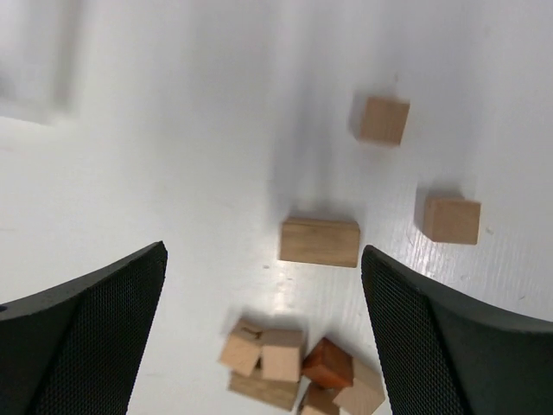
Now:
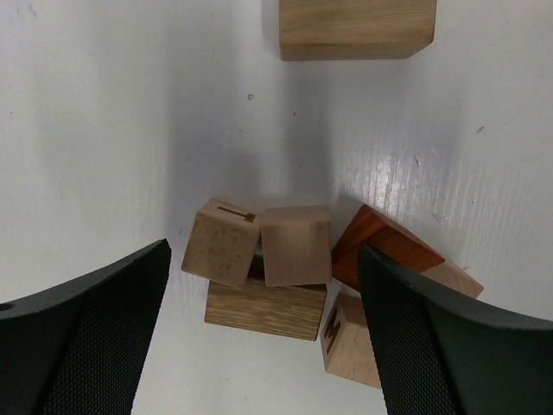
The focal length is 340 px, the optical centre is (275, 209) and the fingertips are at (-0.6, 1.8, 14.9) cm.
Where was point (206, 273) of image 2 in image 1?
[231, 365]
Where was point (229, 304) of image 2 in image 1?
[242, 382]
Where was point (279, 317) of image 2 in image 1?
[270, 394]
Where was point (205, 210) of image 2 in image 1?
[235, 331]
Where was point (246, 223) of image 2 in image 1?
[256, 339]
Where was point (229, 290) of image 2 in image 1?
[243, 374]
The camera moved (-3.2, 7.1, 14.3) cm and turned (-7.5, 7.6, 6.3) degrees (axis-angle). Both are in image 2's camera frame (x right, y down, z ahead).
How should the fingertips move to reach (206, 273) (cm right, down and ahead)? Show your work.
In image 1: (231, 365)
Lens distortion: small
Without the rotation = (231, 365) rotated by (7.5, -7.6, -6.3) degrees = (202, 323)
Shift in y = 323 − 273 = 50 px
Pixels from centre = 323 − 209 = 114 px
Depth = (focal length × move down − pixels from centre × move ahead) / shift = (340 × 7.1 − 114 × 14.3) / 50 = (2414 − 1630.2) / 50 = 783.8 / 50 = 15.7 cm
Right of the camera = (x − centre x) × depth / focal length = (206 − 275) × 15.7 / 340 = -3.2 cm
Down from the camera = (y − centre y) × depth / focal length = (273 − 209) × 15.7 / 340 = 3.0 cm
Offset = (right, down, depth) − fingertips = (-3.2, 3.0, 15.7) − (-0.6, 1.8, 14.9) = (-2.6, 1.2, 0.8) cm
Between the fingers? maybe
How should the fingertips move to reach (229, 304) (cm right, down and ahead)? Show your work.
In image 1: (242, 382)
Lens distortion: small
Without the rotation = (242, 382) rotated by (7.5, -7.6, -6.3) degrees = (215, 337)
Shift in y = 337 − 304 = 33 px
Pixels from centre = 337 − 209 = 128 px
Depth = (focal length × move down − pixels from centre × move ahead) / shift = (340 × 7.1 − 128 × 14.3) / 33 = (2414 − 1830.4) / 33 = 583.6 / 33 = 17.7 cm
Right of the camera = (x − centre x) × depth / focal length = (229 − 275) × 17.7 / 340 = -2.4 cm
Down from the camera = (y − centre y) × depth / focal length = (304 − 209) × 17.7 / 340 = 4.9 cm
Offset = (right, down, depth) − fingertips = (-2.4, 4.9, 17.7) − (-0.6, 1.8, 14.9) = (-1.8, 3.1, 2.8) cm
Between the fingers? no
